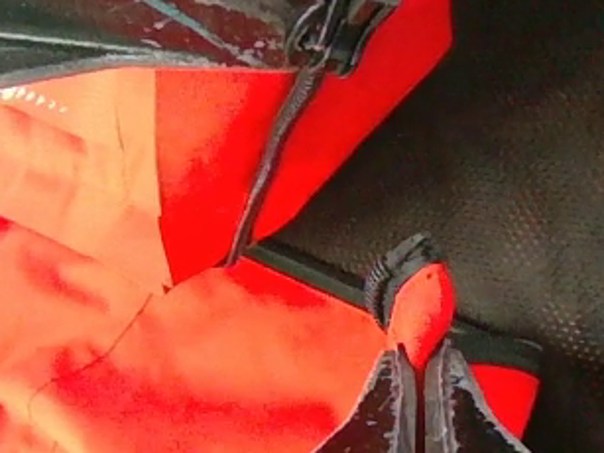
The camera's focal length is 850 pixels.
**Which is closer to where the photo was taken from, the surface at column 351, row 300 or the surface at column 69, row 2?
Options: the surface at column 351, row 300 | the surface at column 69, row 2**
the surface at column 69, row 2

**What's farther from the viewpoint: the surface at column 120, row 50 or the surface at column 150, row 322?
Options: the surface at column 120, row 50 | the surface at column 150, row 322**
the surface at column 150, row 322

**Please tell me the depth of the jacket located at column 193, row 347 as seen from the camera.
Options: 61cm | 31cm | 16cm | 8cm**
31cm

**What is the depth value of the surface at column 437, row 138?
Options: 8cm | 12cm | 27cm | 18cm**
27cm

